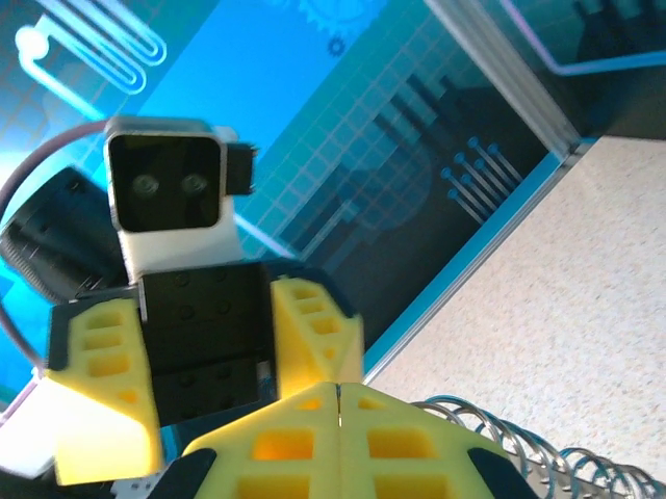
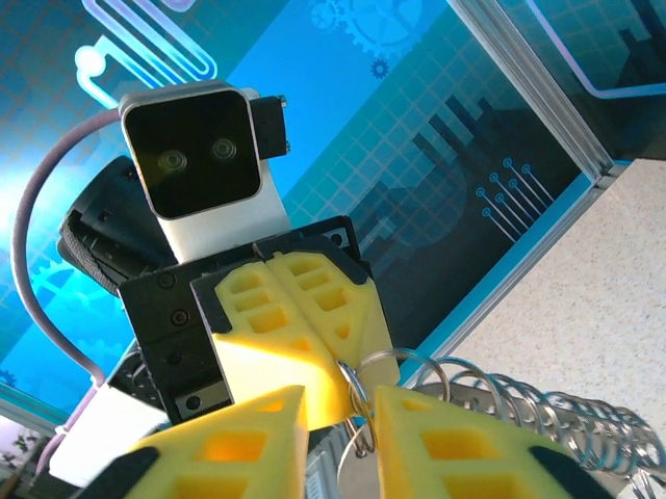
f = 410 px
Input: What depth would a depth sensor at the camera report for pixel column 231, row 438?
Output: Approx. 7.1 centimetres.
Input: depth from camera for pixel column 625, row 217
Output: Approx. 64.5 centimetres.
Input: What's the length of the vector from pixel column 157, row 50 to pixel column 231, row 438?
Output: Approx. 67.9 centimetres.
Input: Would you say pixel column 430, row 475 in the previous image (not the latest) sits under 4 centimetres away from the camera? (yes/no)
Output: No.
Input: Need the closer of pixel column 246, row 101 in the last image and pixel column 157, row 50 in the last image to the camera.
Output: Pixel column 246, row 101 in the last image.
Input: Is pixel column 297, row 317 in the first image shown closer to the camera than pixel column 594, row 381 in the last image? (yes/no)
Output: Yes.
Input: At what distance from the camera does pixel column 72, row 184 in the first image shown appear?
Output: Approx. 22.5 centimetres.
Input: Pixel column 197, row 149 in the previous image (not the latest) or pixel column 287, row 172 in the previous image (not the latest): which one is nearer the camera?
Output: Pixel column 197, row 149 in the previous image (not the latest).
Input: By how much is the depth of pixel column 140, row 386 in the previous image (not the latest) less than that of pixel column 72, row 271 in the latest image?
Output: 56.3 centimetres.
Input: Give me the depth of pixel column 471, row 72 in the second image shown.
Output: Approx. 70.3 centimetres.
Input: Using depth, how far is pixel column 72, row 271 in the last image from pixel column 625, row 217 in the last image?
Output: Approx. 90.9 centimetres.
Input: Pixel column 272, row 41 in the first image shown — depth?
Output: Approx. 63.6 centimetres.
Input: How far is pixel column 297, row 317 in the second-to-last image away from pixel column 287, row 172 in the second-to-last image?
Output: Approx. 58.4 centimetres.
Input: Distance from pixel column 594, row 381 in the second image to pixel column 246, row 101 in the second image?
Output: Approx. 57.0 centimetres.
